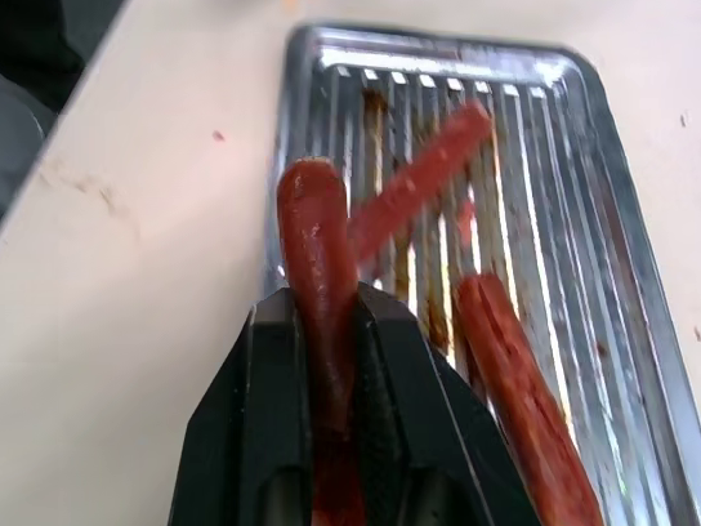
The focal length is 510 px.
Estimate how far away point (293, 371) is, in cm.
6.7
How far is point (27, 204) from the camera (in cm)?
19.2
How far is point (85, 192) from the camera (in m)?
0.196
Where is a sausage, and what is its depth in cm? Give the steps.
Pixel: (415, 185)
Edge pixels: (402, 166), (434, 198)
Size in the image = √((434 − 402)² + (198 − 166)²) = 45 px
Physical size ≈ 1.7 cm
Depth = focal length × physical size / size in the image = 510 × 1.7 / 45 = 19.3 cm
